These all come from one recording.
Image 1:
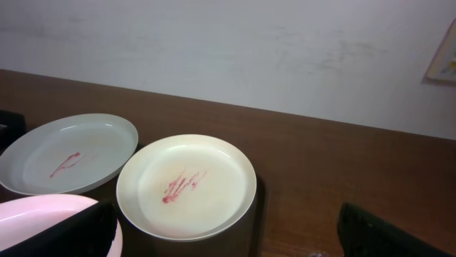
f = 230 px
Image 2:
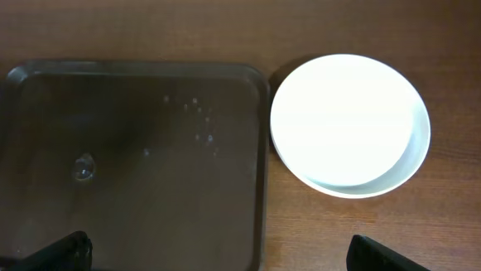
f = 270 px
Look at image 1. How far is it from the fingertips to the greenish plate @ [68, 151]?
38.6 centimeters
